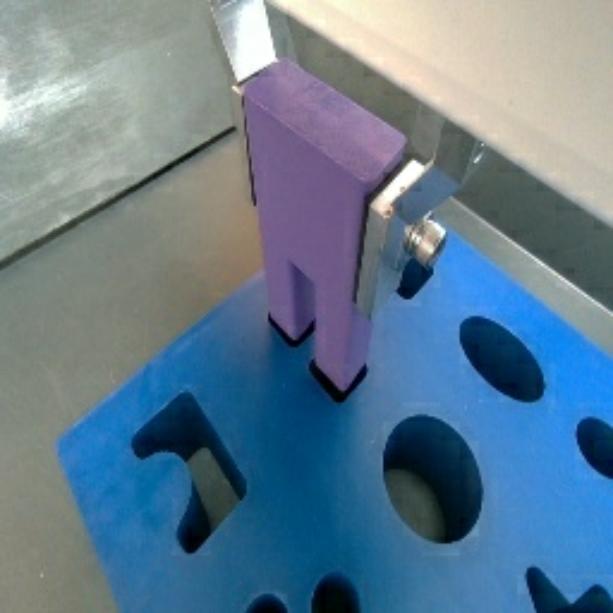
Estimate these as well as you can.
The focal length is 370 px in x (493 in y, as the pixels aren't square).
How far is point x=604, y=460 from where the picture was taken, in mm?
181 millimetres.
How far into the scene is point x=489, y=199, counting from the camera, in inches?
12.4 inches.
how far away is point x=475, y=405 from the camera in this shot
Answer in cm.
17.9 centimetres.
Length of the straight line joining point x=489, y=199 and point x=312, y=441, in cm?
24.2 centimetres.
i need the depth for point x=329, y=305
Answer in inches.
5.9 inches.
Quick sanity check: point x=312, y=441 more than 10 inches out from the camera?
No.
